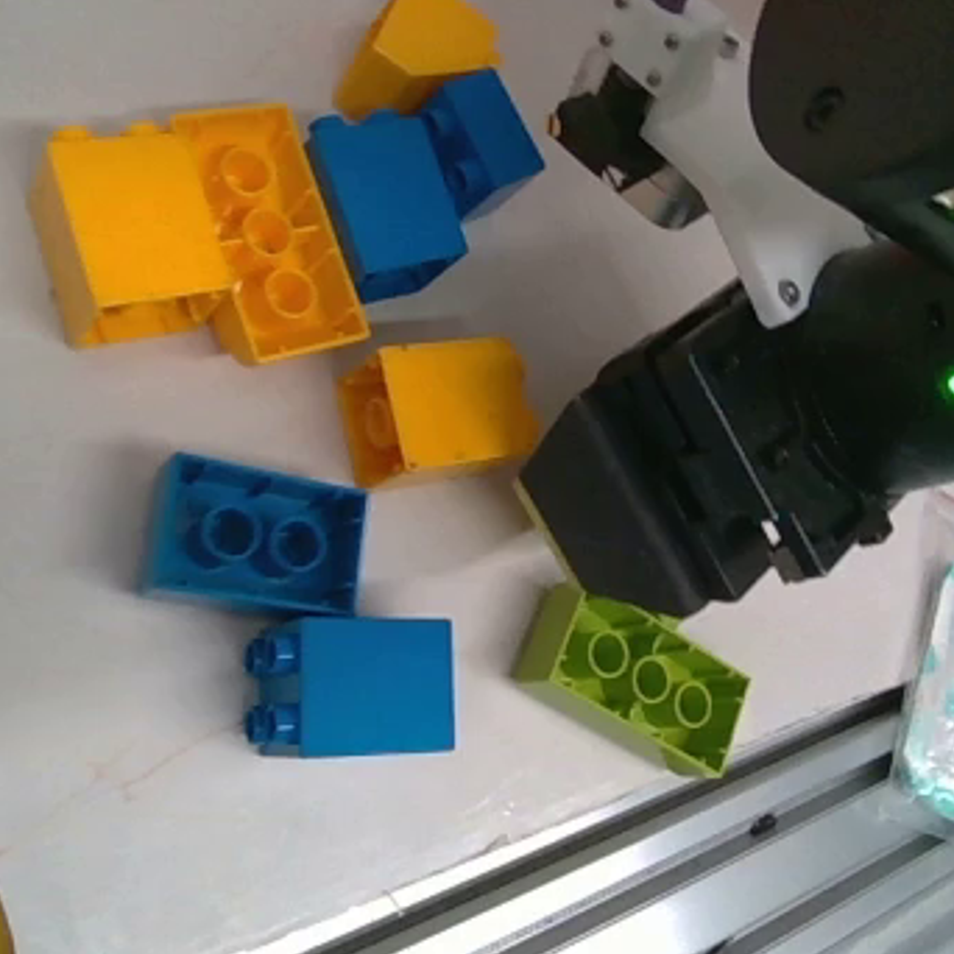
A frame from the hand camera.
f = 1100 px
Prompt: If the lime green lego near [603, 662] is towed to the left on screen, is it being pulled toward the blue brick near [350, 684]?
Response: yes

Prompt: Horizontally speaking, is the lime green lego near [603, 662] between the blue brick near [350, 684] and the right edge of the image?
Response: yes

